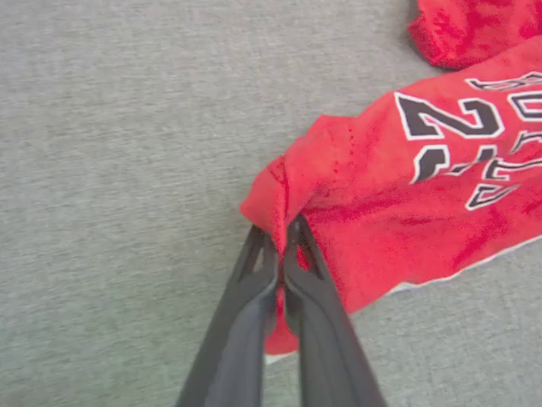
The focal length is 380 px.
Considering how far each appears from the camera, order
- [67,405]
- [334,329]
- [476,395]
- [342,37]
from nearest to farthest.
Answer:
[334,329]
[67,405]
[476,395]
[342,37]

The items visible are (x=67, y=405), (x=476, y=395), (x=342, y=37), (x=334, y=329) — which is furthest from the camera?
(x=342, y=37)

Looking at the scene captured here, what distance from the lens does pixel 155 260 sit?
133 mm

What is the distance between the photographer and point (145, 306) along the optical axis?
129 mm

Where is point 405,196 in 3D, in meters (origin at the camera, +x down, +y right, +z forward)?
(-0.003, 0.048, 0.134)

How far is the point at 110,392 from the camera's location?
123 millimetres

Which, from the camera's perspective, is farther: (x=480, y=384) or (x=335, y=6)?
(x=335, y=6)

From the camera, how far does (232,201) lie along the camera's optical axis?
5.57 inches

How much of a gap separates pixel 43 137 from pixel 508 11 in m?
0.203

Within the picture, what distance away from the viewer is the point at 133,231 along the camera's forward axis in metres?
0.134

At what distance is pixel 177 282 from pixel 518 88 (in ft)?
0.461

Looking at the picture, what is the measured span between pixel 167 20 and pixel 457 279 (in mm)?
162

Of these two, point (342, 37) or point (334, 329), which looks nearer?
point (334, 329)

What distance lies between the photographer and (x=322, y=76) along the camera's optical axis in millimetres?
161

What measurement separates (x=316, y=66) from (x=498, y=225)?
10.2 centimetres

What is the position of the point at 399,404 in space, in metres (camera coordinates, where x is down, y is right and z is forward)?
(0.074, 0.048, 0.138)

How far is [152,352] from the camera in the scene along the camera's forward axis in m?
0.127

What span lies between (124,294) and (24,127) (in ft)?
0.242

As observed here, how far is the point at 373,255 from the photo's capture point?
13.9 centimetres

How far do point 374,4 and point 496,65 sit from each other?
0.214 feet

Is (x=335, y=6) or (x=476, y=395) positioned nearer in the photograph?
(x=476, y=395)

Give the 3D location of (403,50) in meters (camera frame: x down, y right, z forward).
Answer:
(-0.071, 0.061, 0.171)

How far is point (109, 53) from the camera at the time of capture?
0.149 metres
